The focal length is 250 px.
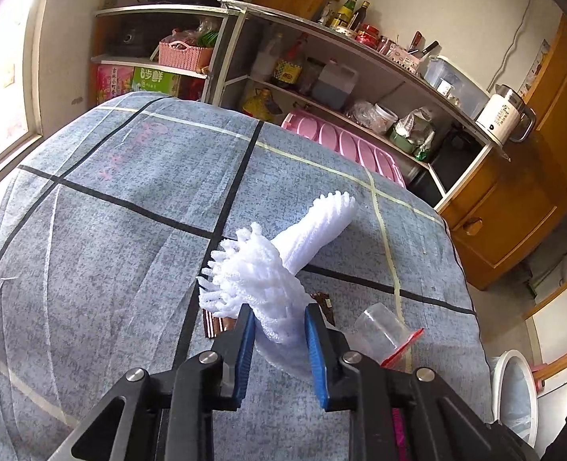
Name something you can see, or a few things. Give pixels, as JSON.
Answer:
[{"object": "white bin", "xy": [513, 391]}, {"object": "white foam fruit net", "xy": [257, 279]}]

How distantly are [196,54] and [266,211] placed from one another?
31.71 inches

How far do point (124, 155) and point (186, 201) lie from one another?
9.5 cm

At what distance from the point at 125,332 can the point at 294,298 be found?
0.100 metres

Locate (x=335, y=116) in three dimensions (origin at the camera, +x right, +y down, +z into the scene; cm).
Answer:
(23.3, -52.3, 101.3)

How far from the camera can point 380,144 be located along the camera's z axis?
1.088m

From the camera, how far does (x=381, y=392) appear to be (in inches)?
2.20

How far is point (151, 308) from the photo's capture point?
0.414 ft

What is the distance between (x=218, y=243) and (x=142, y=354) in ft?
0.314

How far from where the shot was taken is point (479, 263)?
3.705ft

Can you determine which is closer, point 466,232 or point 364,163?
point 364,163

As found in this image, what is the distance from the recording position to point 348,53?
2.940 ft

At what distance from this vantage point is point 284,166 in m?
0.276

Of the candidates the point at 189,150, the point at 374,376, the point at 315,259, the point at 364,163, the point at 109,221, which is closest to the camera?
the point at 374,376

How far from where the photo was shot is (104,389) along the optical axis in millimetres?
83

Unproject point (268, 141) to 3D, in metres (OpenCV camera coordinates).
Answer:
(-0.019, -0.114, 0.299)

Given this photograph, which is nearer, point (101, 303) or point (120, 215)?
point (101, 303)

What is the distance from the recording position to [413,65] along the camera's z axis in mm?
813
